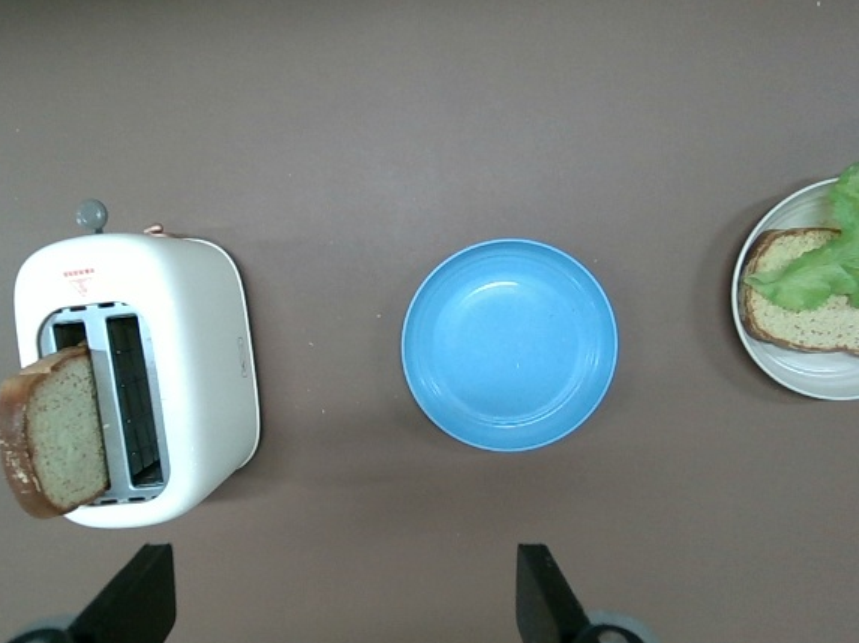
> Is the blue plate at x=510, y=340's width bigger than 0.09 m?
(A) No
(B) Yes
B
